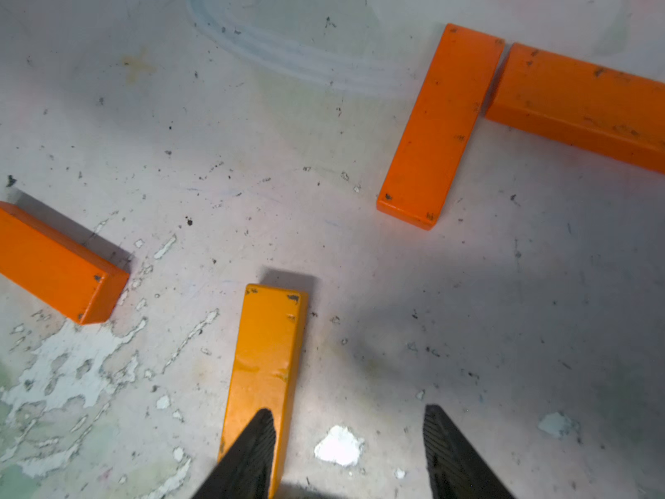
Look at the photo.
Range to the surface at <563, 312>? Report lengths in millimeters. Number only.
126
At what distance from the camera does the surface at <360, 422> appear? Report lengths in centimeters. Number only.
13.4
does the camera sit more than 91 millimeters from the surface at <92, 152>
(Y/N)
Y
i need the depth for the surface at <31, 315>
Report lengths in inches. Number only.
6.7
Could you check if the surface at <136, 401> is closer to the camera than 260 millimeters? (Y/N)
Y
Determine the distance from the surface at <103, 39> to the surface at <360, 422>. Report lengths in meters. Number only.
0.263
